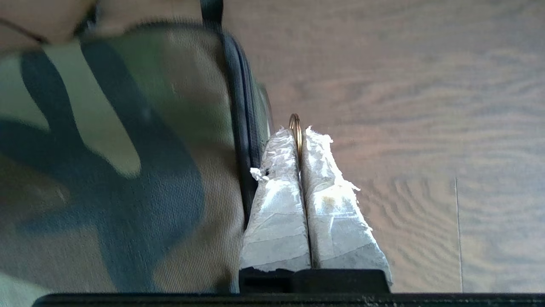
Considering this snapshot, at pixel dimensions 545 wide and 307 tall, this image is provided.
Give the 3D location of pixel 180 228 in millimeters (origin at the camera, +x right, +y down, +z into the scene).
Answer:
(-52, 41, 155)

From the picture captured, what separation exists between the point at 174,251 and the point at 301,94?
0.23 metres

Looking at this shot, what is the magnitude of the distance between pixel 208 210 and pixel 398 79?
0.27 meters

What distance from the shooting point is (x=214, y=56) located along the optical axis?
6.25 inches

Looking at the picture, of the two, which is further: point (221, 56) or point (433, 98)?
point (433, 98)

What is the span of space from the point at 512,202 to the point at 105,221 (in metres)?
0.39

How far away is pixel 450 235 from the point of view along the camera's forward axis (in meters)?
0.31

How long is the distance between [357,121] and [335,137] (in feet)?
0.10

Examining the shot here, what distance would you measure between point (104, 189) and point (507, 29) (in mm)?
415

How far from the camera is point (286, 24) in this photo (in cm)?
33.4

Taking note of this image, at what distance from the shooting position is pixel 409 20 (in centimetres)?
31.6

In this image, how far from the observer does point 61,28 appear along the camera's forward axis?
0.37m

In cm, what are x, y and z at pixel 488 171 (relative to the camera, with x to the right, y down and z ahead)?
(23.8, 1.9, 30.4)

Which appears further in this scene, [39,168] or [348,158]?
[348,158]

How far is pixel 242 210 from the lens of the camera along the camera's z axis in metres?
0.16

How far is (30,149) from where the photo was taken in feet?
0.52

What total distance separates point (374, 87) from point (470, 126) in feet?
0.37

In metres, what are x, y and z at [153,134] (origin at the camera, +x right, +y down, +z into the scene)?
(-0.066, -0.011, 0.153)

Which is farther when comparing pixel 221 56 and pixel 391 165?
pixel 391 165

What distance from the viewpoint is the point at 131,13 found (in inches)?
14.03

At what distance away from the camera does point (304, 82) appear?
0.33m
